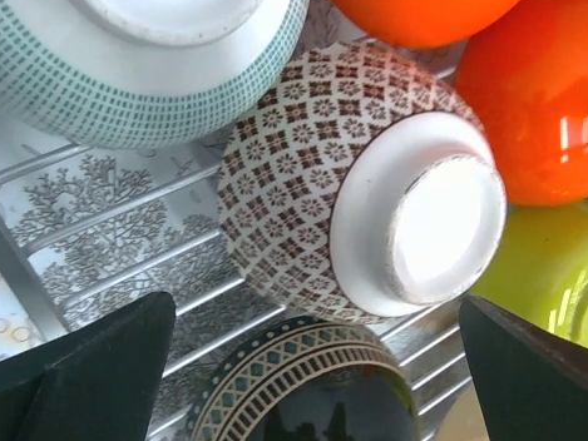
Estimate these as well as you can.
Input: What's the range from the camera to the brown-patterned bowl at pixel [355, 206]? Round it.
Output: 6 inches.
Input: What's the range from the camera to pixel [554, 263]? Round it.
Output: 9 inches.
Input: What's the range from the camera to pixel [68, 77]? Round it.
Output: 4 inches.
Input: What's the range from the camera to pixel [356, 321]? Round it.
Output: 7 inches.
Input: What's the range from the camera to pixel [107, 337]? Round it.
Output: 4 inches.
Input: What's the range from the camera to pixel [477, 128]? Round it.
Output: 7 inches.
